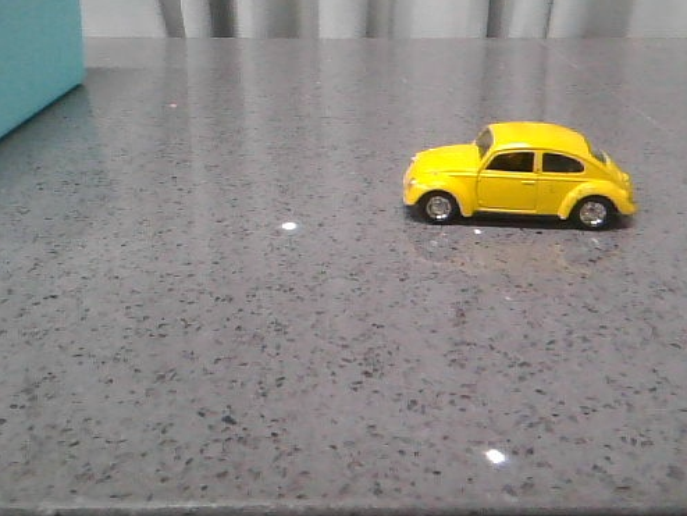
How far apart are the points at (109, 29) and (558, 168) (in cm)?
60.1
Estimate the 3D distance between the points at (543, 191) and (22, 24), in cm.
34.4
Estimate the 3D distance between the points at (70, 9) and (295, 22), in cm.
36.3
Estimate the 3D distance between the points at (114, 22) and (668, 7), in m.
0.62
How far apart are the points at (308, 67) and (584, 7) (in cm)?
33.7
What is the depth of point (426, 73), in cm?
77.8
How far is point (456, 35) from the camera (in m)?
0.75
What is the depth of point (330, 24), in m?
0.75
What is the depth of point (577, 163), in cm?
30.4
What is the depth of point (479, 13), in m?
0.74
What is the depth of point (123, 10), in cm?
73.8
